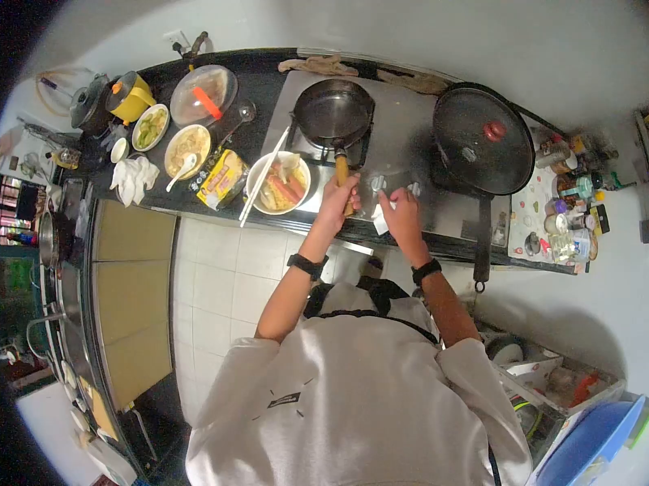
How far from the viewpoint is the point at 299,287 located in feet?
1.41

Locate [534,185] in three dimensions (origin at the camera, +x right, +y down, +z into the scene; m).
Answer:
(0.698, -0.200, 0.599)

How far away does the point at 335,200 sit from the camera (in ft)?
1.49

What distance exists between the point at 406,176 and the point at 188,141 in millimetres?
640

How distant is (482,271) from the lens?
0.42 metres

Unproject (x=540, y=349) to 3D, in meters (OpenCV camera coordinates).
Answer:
(0.906, 0.476, 0.692)

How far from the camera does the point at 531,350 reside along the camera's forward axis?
0.72 meters

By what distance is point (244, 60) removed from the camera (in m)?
0.62

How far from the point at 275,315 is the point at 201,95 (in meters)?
0.64

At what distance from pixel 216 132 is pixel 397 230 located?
0.60 meters

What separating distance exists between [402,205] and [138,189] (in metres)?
0.79

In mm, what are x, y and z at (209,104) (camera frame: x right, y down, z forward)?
(-347, -390, 583)

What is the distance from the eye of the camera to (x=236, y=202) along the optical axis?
63.8 cm

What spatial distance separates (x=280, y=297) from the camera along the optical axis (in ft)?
1.34

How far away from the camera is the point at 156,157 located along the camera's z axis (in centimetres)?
76.7

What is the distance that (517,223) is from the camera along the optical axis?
0.60m
